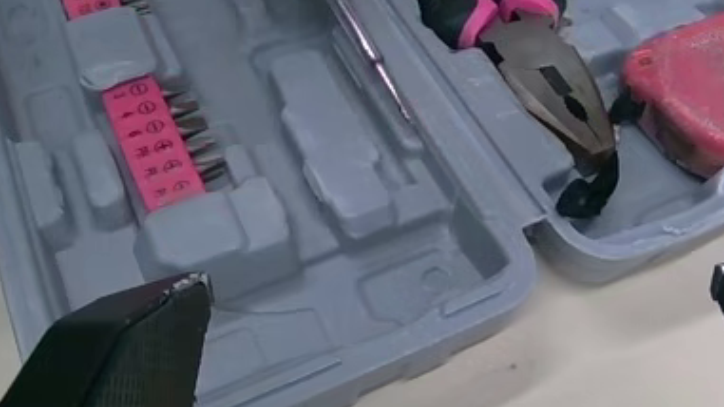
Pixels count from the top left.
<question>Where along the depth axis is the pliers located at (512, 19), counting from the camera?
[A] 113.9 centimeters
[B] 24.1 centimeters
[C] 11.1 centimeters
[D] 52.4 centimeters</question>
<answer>B</answer>
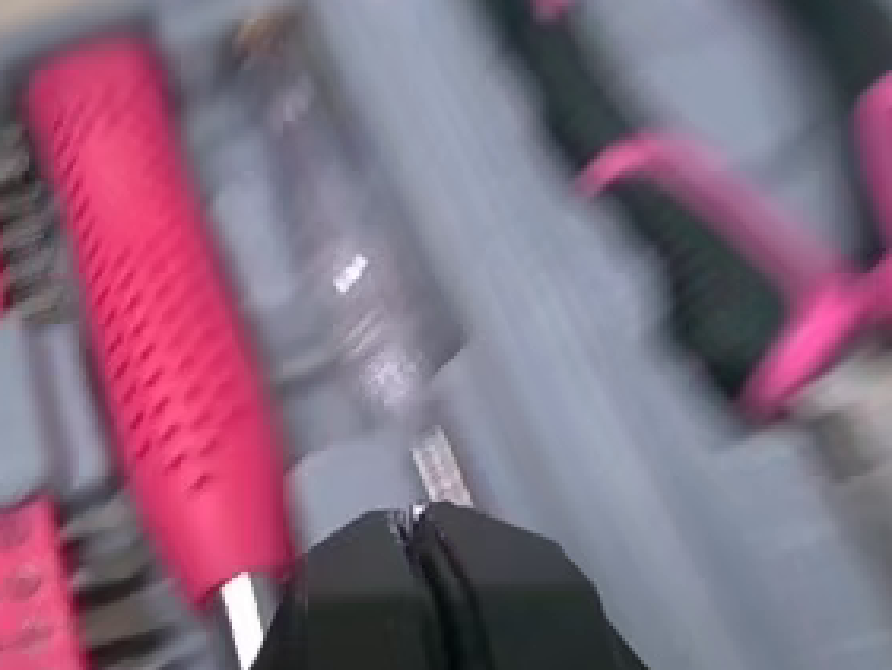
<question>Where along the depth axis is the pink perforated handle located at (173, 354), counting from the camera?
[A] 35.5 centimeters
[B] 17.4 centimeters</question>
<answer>B</answer>
